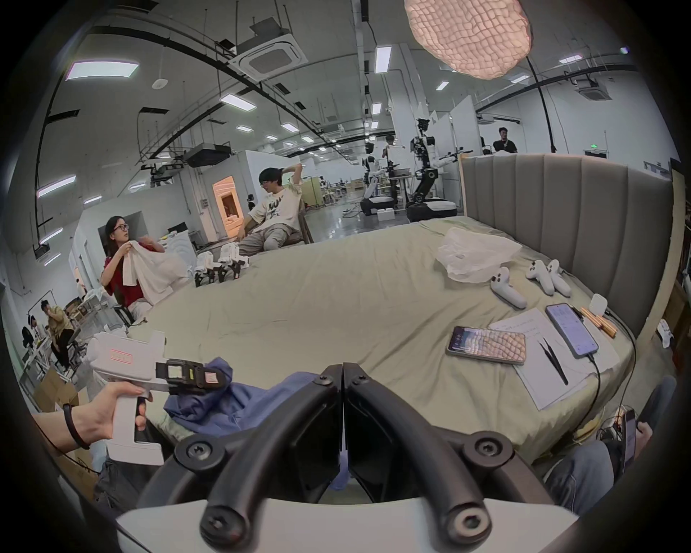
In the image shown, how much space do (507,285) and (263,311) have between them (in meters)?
0.685

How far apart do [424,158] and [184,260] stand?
11.685 ft

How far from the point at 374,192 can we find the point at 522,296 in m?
4.257

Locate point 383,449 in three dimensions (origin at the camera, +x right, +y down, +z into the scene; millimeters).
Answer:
(14, 64, 58)

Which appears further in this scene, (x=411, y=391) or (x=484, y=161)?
(x=484, y=161)

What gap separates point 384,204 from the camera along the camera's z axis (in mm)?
3913

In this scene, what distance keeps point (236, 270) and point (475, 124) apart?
3002mm

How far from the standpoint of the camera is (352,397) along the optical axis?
0.076 m

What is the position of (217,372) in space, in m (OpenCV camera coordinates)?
(-0.217, 0.160, 0.277)

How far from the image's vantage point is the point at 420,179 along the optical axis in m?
2.505

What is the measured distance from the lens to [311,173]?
6.637 meters

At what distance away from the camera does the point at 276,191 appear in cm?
184.7

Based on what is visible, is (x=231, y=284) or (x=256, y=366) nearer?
(x=256, y=366)

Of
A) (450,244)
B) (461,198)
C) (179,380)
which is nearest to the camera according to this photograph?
(179,380)

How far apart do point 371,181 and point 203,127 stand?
6.477m

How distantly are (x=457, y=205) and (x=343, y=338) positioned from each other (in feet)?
12.353

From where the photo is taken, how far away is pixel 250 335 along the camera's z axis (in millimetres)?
502

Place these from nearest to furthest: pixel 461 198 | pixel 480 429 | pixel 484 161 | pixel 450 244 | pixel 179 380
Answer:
1. pixel 480 429
2. pixel 179 380
3. pixel 450 244
4. pixel 484 161
5. pixel 461 198

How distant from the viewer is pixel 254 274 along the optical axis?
0.943m

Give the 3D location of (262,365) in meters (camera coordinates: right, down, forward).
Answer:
(-0.181, 0.192, 0.393)

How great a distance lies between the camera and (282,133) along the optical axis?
6158mm

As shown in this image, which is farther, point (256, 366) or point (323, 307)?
point (323, 307)

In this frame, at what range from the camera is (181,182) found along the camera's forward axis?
5563 millimetres
